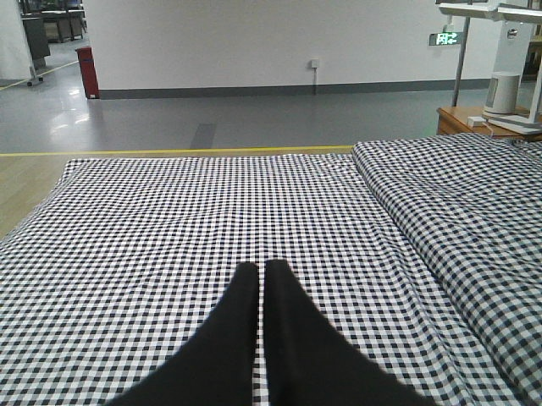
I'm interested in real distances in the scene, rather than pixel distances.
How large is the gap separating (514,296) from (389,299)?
20.0cm

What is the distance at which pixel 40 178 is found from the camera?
8.517 feet

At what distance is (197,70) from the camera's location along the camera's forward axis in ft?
14.20

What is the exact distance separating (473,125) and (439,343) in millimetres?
1319

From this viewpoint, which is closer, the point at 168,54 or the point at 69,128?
the point at 69,128

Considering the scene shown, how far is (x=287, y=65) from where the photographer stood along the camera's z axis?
4.32 m

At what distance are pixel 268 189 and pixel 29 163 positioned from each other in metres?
2.27

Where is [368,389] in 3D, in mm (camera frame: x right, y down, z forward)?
(16, 29, 62)

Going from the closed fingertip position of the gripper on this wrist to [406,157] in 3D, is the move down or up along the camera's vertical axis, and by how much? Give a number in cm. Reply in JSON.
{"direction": "up", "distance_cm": 11.8}

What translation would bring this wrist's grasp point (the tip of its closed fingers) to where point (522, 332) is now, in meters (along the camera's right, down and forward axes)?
(0.375, 0.179, 0.486)

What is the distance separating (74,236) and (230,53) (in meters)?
3.56

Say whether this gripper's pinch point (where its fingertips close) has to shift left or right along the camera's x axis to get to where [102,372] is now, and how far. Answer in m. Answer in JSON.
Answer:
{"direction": "left", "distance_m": 0.240}

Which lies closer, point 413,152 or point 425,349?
point 425,349

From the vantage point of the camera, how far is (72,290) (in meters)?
0.83

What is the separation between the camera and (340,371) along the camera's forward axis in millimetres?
67

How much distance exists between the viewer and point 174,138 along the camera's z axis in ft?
10.65

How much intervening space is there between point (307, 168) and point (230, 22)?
3.21m

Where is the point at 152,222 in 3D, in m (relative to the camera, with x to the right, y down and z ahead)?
(-0.276, 0.090, 1.074)

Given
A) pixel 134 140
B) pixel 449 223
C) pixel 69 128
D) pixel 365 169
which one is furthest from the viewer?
pixel 69 128

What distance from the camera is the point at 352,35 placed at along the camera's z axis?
4194 mm

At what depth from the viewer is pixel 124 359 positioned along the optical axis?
66.6 cm

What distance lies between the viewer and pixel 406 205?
3.295 ft

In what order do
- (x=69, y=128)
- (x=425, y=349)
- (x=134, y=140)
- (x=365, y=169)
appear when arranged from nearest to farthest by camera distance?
(x=425, y=349), (x=365, y=169), (x=134, y=140), (x=69, y=128)

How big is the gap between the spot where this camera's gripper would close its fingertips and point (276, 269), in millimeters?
9

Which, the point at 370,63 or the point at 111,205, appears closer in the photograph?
the point at 111,205

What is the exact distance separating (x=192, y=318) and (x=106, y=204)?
562 millimetres

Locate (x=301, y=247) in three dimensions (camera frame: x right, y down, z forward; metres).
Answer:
(0.094, 0.138, 0.951)
